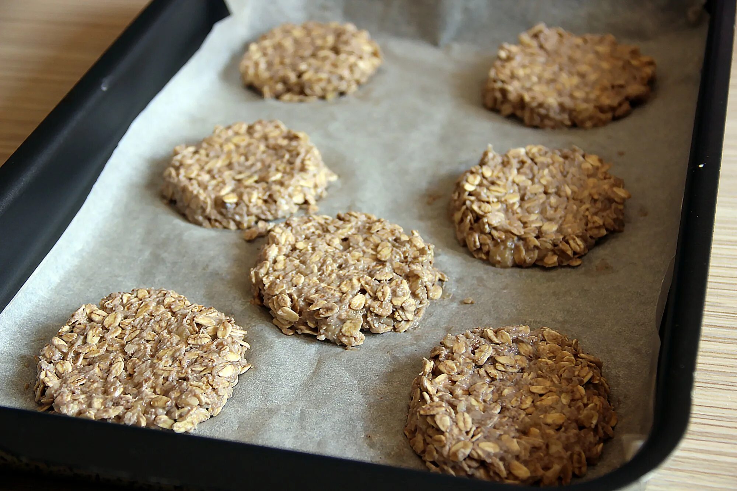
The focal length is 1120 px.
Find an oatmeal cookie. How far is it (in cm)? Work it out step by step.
Pixel: (142, 362)
Endpoints: (37, 368), (244, 354)
Size in the image = √((244 − 37)² + (368 − 354)²) = 207 px
Physical size ≈ 8.0 cm
Distance = focal length × physical size ÷ size in the image = 1120 × 8.0 ÷ 207 = 43.3 cm
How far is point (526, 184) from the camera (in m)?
0.51
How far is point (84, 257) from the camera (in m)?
0.49
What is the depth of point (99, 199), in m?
0.51
